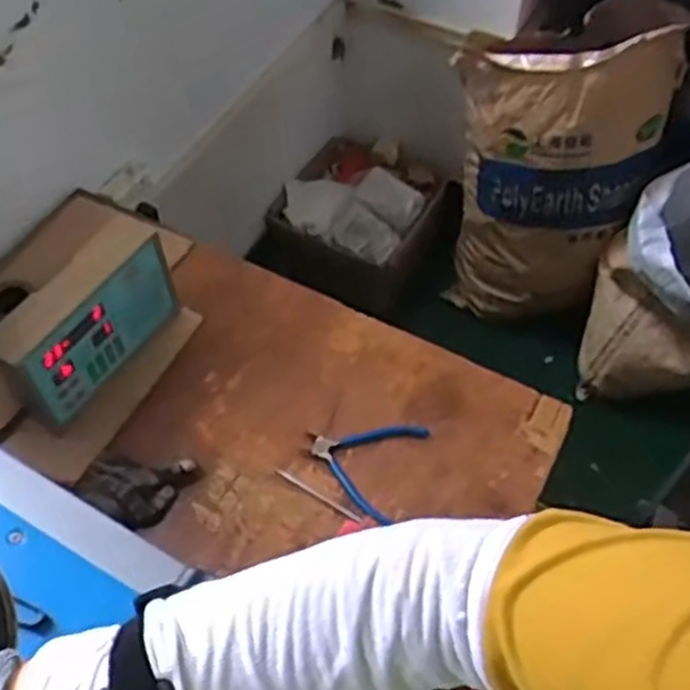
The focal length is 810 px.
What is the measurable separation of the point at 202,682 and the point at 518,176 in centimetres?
127.9

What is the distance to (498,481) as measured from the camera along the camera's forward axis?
93.1 cm

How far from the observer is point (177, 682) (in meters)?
0.361

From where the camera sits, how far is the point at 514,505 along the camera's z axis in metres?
0.906

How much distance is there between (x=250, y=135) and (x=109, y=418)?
40.56 inches

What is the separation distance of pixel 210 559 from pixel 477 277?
1.085m

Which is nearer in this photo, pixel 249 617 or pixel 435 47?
pixel 249 617

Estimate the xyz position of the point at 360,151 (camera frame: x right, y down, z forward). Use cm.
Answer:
(3.6, -43.6, 183.8)

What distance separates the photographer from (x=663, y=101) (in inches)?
52.28

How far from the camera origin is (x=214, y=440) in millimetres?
981

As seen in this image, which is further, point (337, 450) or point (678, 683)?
point (337, 450)

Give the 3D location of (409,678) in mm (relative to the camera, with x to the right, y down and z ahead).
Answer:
(29, 151, 370)

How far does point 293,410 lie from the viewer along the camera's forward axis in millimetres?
996

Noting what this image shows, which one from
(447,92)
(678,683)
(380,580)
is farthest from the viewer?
(447,92)

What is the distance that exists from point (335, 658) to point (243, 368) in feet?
2.296

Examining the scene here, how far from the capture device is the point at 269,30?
5.727 ft

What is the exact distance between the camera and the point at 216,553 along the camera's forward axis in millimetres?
887

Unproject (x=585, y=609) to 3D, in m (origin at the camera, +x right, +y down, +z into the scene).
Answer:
(0.085, 0.093, 0.285)

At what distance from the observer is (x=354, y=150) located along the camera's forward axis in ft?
6.053

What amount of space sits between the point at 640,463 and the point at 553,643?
1.315 meters

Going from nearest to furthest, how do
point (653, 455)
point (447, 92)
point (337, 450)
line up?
point (337, 450), point (653, 455), point (447, 92)

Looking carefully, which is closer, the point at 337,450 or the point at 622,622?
the point at 622,622

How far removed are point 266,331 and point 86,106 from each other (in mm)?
440
